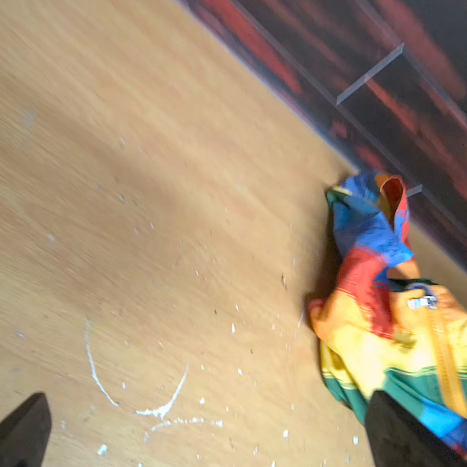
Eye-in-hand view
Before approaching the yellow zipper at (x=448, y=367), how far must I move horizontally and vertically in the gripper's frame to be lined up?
25.0 cm right, 17.2 cm down
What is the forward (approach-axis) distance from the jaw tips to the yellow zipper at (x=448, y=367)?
15.6 cm
